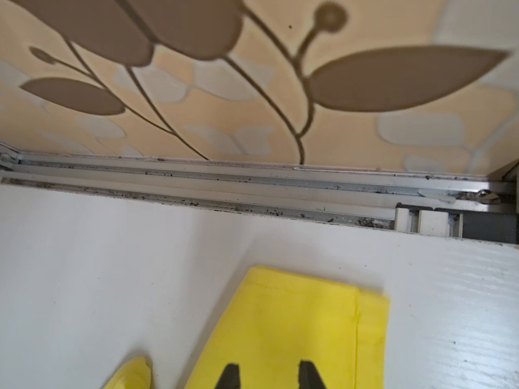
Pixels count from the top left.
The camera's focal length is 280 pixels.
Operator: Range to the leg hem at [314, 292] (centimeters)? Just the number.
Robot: 22.9
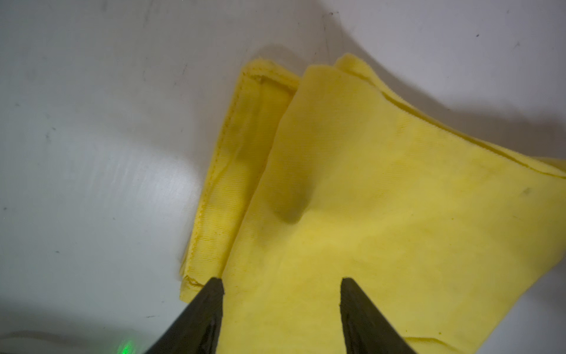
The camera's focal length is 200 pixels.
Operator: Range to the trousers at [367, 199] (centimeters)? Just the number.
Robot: 14.1
